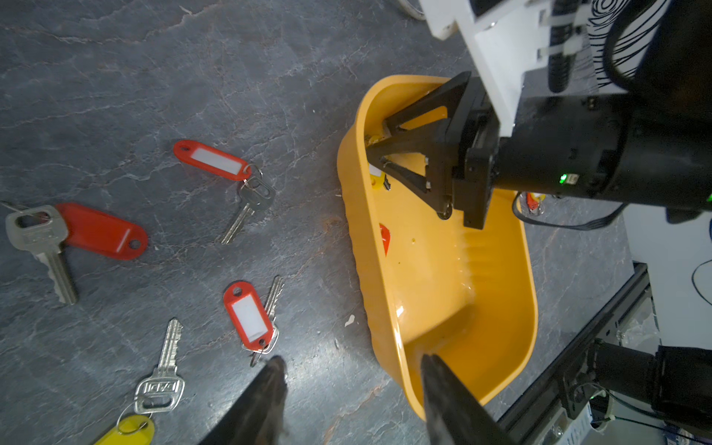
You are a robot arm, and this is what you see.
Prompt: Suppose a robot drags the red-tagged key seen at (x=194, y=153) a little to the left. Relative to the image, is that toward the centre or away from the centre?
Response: Away from the centre

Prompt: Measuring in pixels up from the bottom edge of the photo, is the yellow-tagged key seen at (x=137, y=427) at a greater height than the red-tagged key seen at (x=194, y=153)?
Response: No

